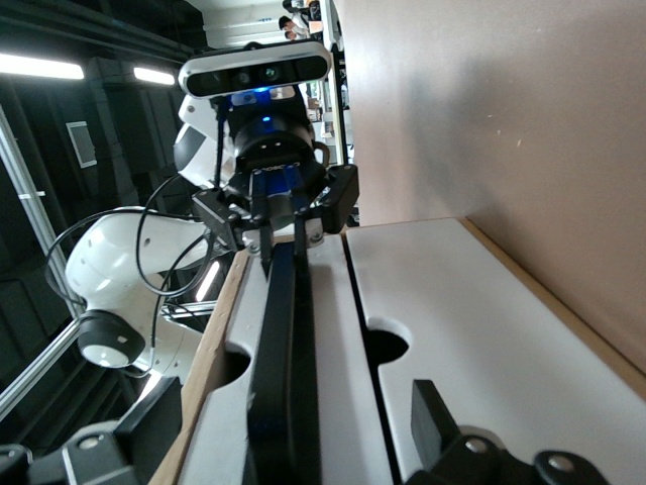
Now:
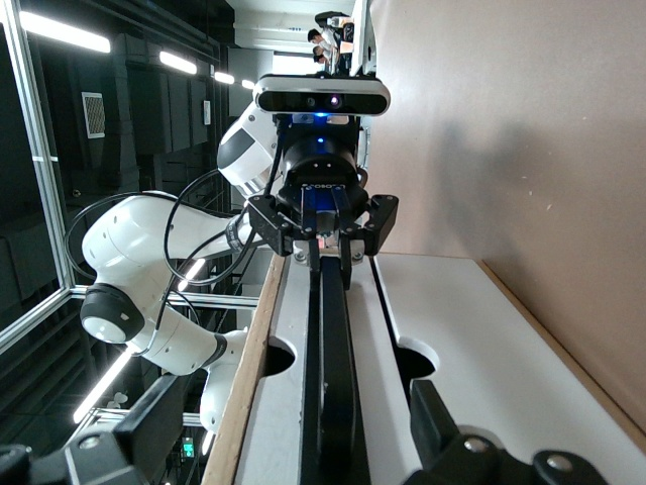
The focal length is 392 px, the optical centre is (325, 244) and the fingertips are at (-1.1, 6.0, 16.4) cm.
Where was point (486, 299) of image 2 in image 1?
[468, 259]
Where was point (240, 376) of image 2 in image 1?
[186, 393]
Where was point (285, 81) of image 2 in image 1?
[211, 60]
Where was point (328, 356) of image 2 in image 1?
[262, 358]
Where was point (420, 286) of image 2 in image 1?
[396, 257]
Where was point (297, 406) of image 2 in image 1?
[245, 421]
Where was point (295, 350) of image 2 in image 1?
[251, 352]
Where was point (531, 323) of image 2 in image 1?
[521, 279]
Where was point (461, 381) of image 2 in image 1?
[440, 359]
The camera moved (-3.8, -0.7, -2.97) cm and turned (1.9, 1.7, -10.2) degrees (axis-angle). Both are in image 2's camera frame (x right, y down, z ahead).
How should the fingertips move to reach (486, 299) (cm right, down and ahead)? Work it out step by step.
In image 1: (468, 259)
Lens distortion: small
Corrected for the turn = (468, 259) rotated by (-1.9, -1.7, 10.2) degrees = (449, 296)
Shift in x = 449 - 486 = -37 px
Pixels from centre = 449 - 325 = 124 px
Depth = (focal length * move right - pixels from centre * move ahead) / shift = (392 * (-3.8) - 124 * (-2.97)) / (-37) = (-1489.6 - (-368.28)) / (-37) = -1121.32 / (-37) = 30.3 cm
Right of the camera = (x - centre x) * depth / focal length = (486 - 325) * 30.3 / 392 = 12.4 cm
Down from the camera = (y - centre y) * depth / focal length = (299 - 244) * 30.3 / 392 = 4.3 cm
From the fingertips = (right, down, depth) - fingertips = (12.4, 4.3, 30.3) - (-1.1, 6.0, 16.4) = (13.5, -1.7, 13.9) cm
If I closed now, would that point be between the fingertips? no
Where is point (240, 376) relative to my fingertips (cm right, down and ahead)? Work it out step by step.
In image 1: (186, 393)
Lens distortion: small
Corrected for the turn = (186, 393) rotated by (-1.9, -1.7, 10.2) degrees = (145, 381)
Shift in x = 145 - 240 = -95 px
Pixels from centre = 145 - 325 = -180 px
Depth = (focal length * move right - pixels from centre * move ahead) / shift = (392 * (-3.8) - (-180) * (-2.97)) / (-95) = (-1489.6 - 534.6) / (-95) = -2024.2 / (-95) = 21.3 cm
Right of the camera = (x - centre x) * depth / focal length = (240 - 325) * 21.3 / 392 = -4.6 cm
Down from the camera = (y - centre y) * depth / focal length = (376 - 244) * 21.3 / 392 = 7.2 cm
From the fingertips = (right, down, depth) - fingertips = (-4.6, 7.2, 21.3) - (-1.1, 6.0, 16.4) = (-3.5, 1.2, 4.9) cm
If I closed now, would that point be between the fingertips? no
